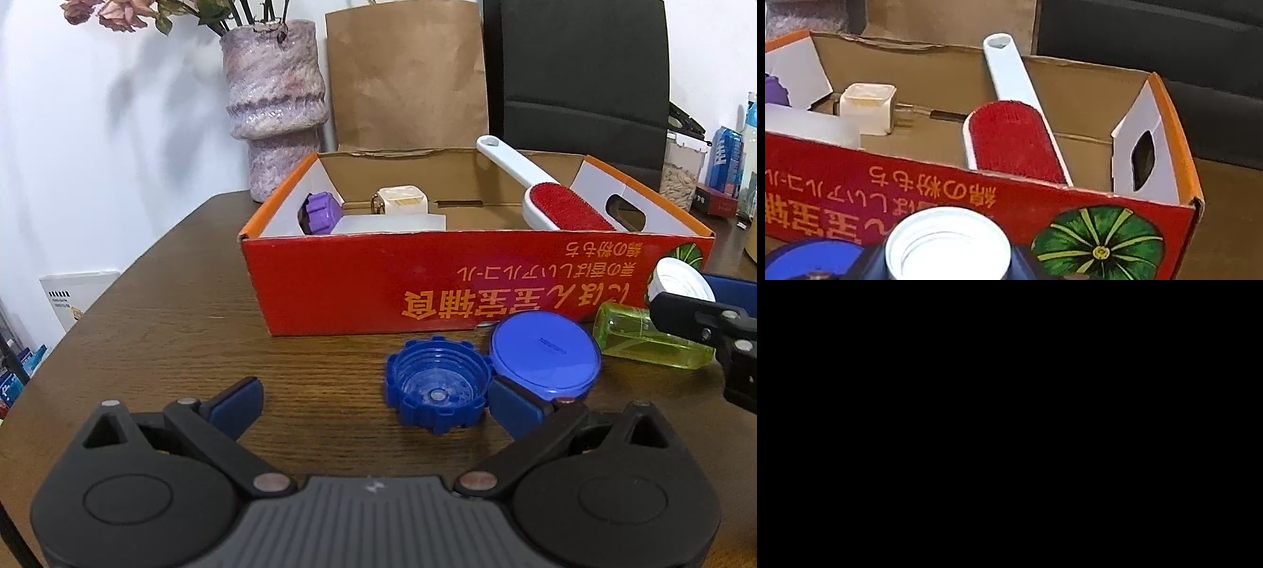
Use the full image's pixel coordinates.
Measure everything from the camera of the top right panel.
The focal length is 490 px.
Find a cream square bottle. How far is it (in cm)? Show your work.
Position in the image: (868, 102)
Edges: (837, 106), (893, 111)
Size in pixels = sqrt((893 - 837)**2 + (111 - 106)**2) = 56 px
Physical size ~ 4.7 cm
Distance from the camera = focal length * physical size / size in pixels = 490 * 4.7 / 56 = 41.1 cm
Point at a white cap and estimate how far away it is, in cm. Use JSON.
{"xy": [948, 253], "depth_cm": 14.3}
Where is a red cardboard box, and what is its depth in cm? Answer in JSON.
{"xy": [816, 185], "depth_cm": 23.7}
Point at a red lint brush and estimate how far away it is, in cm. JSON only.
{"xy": [1016, 139], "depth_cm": 29.1}
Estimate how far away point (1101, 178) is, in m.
0.36
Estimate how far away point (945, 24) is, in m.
0.49
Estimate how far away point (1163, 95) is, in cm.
32.5
